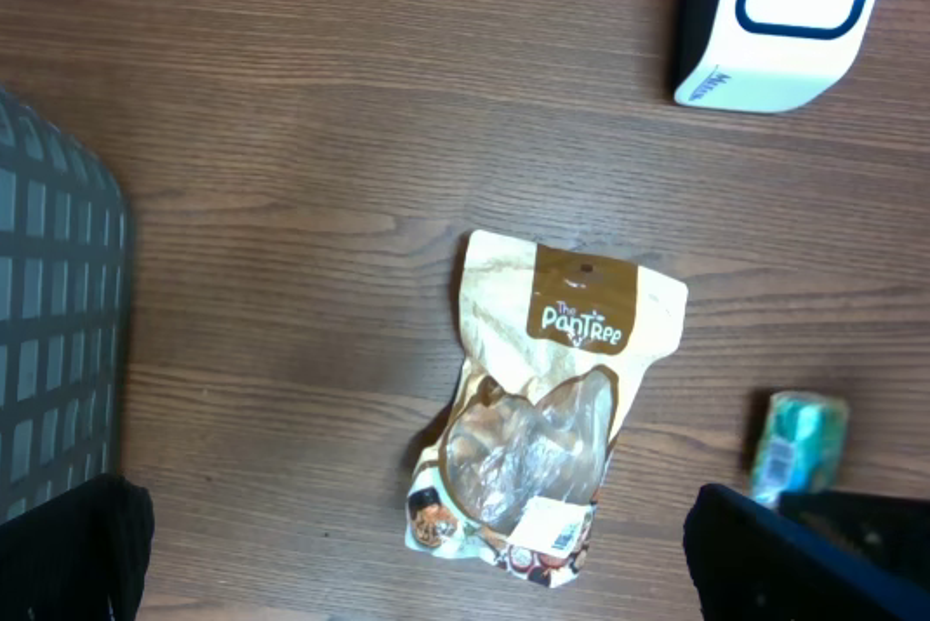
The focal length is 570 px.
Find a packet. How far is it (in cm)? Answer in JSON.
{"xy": [800, 444], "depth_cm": 36.7}
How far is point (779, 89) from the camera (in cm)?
35.3
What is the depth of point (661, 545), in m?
0.40
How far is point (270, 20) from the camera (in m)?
0.39
